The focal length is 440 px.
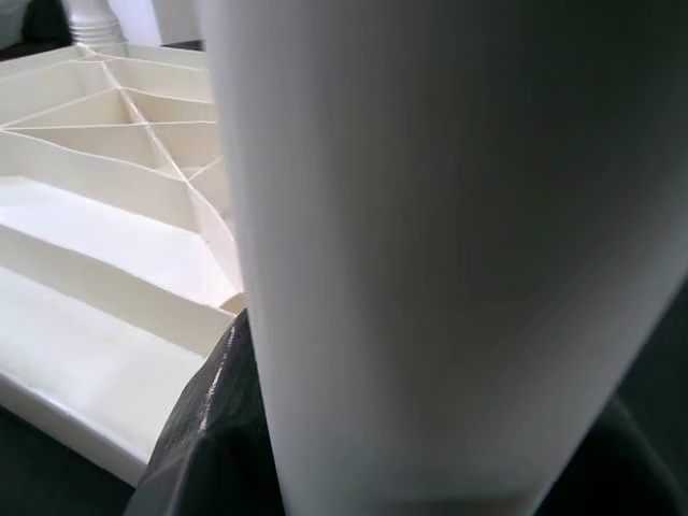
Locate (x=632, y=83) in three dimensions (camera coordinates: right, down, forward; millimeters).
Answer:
(25, -15, 38)

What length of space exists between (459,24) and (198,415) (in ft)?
0.180

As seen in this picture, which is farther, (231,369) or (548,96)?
(231,369)

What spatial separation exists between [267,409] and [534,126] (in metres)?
0.048

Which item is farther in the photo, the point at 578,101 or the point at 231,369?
the point at 231,369

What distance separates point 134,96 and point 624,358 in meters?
0.358

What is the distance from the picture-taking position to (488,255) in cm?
4.6

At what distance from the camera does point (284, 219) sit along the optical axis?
51 millimetres

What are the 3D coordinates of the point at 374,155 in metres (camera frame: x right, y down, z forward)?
(0.003, -0.010, 0.044)

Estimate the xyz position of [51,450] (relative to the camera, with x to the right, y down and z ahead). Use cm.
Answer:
(-9.2, 6.3, 13.7)

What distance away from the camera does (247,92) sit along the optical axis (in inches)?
1.83

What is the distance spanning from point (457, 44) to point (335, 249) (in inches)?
0.95

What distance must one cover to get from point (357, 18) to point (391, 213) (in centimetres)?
1.9

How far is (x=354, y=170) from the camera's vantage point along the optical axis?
0.147 feet

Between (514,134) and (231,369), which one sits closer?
(514,134)

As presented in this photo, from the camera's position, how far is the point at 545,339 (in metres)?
0.052

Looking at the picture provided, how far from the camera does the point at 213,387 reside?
0.060m

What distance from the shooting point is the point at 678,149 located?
0.042 meters

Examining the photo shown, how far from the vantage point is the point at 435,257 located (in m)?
0.047

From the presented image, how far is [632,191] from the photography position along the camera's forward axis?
0.043 metres
